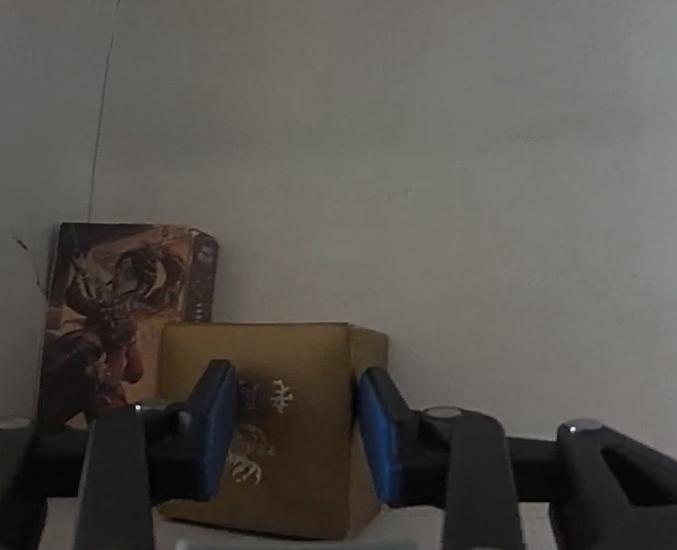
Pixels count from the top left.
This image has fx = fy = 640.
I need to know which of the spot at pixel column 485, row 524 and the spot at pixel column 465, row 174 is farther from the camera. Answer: the spot at pixel column 465, row 174
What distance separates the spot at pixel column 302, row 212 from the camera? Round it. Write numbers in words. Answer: twenty centimetres
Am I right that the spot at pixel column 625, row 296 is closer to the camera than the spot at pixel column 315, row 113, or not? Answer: yes
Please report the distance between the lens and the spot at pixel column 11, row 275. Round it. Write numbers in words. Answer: twenty centimetres
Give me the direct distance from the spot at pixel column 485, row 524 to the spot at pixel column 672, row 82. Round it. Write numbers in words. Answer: seventeen centimetres
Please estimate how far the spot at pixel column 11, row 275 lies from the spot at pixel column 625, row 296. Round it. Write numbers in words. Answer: twenty centimetres
